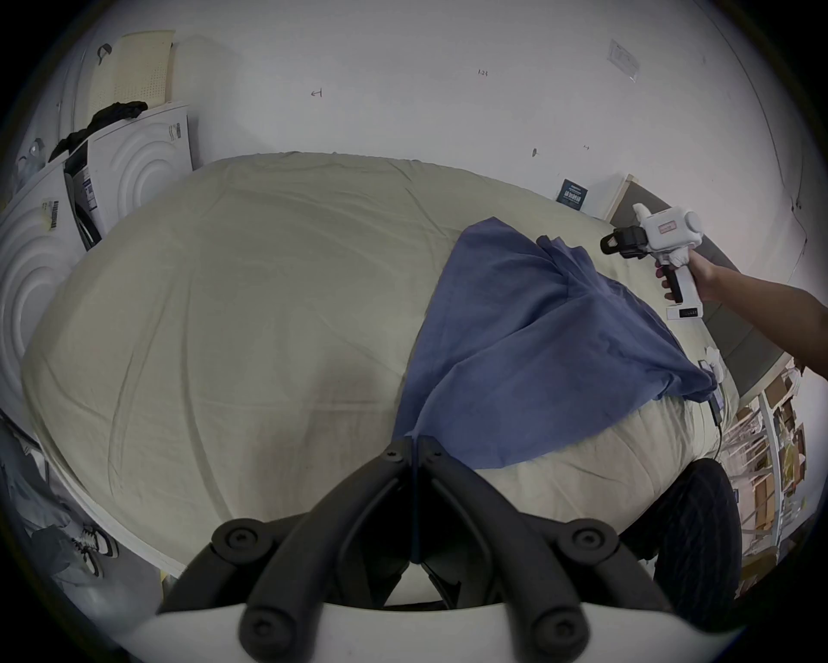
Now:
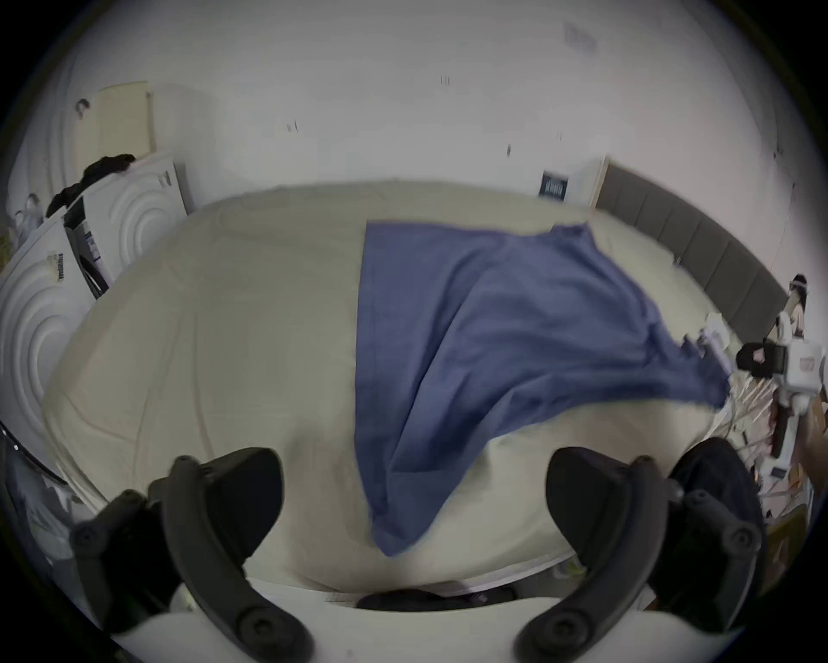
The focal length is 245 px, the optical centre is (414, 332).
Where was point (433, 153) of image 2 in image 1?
[458, 140]
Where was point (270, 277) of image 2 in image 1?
[275, 242]
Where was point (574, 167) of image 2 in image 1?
[595, 180]
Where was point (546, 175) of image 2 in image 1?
[567, 183]
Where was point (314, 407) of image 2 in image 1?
[314, 398]
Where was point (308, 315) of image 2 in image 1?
[314, 290]
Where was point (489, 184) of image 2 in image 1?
[508, 181]
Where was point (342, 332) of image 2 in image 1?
[352, 315]
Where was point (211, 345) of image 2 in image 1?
[201, 312]
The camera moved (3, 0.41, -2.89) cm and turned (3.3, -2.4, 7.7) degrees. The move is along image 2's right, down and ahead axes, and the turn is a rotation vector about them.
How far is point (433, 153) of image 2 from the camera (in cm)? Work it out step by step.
In image 1: (458, 140)
Lens distortion: too large to triangulate
Depth ≈ 90.0 cm
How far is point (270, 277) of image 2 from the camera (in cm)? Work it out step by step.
In image 1: (275, 242)
Lens distortion: too large to triangulate
Depth ≈ 35.0 cm
